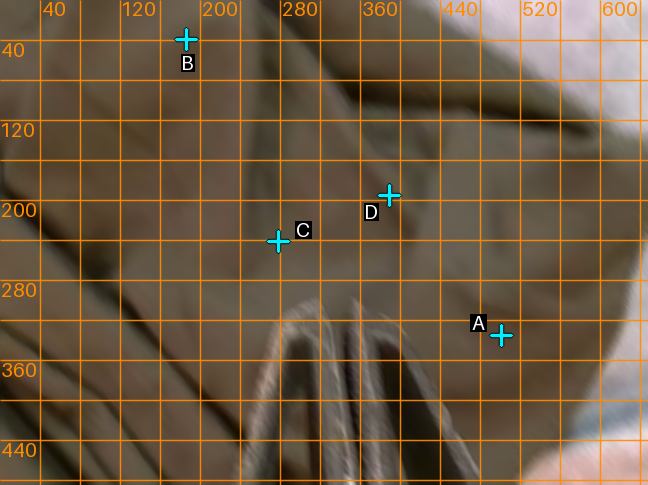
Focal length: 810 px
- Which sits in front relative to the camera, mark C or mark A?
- mark A
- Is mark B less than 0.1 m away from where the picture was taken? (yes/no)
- no
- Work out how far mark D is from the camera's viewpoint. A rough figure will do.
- ~0.19 m
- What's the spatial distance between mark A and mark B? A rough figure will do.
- ~0.10 m
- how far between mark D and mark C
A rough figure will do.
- ~0.03 m
